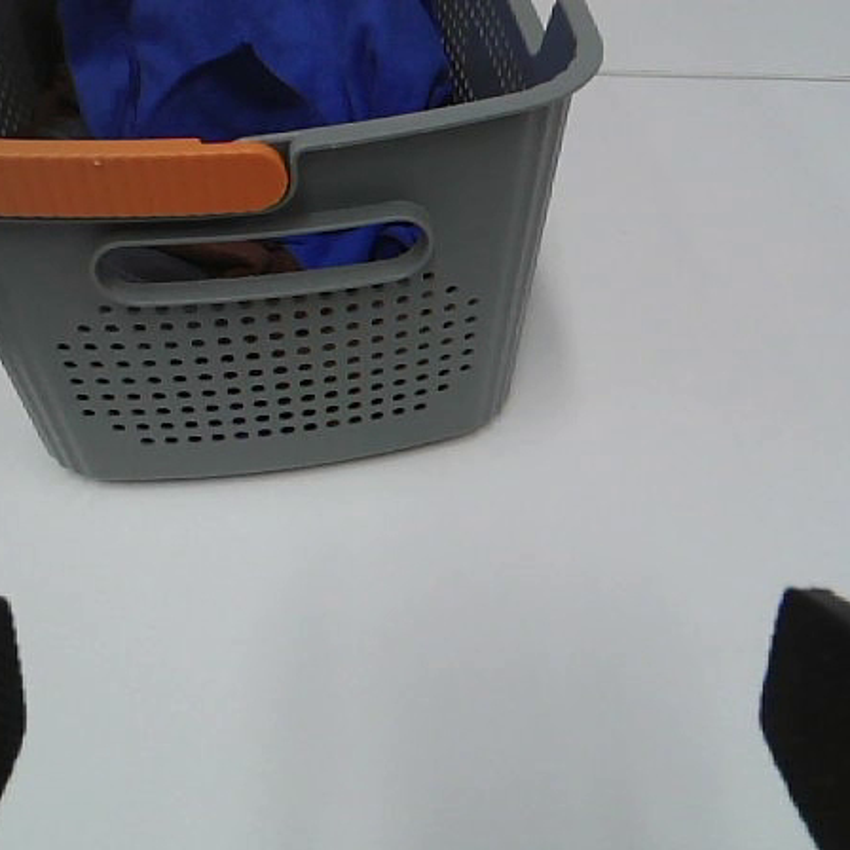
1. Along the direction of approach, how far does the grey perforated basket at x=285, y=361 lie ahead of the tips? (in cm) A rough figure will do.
26 cm along the approach axis.
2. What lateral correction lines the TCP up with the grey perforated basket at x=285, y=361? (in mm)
About 41 mm to the left, I think.
